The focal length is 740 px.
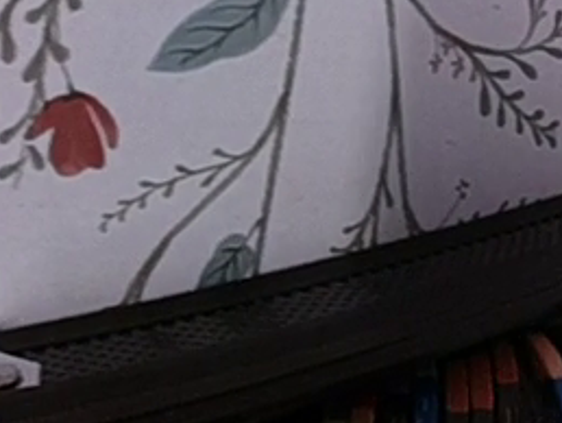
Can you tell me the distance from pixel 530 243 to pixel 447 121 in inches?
1.00

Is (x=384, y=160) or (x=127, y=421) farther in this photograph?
(x=384, y=160)

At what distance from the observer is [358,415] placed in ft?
0.314

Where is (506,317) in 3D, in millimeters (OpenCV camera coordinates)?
(30, 15, 99)

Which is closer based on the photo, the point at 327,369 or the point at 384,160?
the point at 327,369

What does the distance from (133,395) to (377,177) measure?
0.058 metres

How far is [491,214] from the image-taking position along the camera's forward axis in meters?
0.134

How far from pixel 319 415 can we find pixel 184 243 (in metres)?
0.033

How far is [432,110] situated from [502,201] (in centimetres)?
2.6

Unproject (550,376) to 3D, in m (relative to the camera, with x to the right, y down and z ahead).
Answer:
(0.039, 0.025, 0.103)

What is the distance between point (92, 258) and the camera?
105 mm

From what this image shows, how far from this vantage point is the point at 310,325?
0.312ft

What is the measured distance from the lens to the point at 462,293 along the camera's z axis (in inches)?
4.03

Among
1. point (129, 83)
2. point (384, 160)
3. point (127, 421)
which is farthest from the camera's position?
point (384, 160)

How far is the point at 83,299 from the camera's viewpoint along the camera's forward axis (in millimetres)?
106

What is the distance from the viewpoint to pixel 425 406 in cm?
9.7

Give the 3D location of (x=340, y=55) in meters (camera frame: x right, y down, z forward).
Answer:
(0.009, -0.024, 0.113)

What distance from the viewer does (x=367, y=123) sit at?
0.387ft

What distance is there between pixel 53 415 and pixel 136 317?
2.8cm

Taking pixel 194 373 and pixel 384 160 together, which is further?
pixel 384 160

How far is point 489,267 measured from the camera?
11.1 centimetres

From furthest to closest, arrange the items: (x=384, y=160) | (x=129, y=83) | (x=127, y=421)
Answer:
(x=384, y=160), (x=129, y=83), (x=127, y=421)
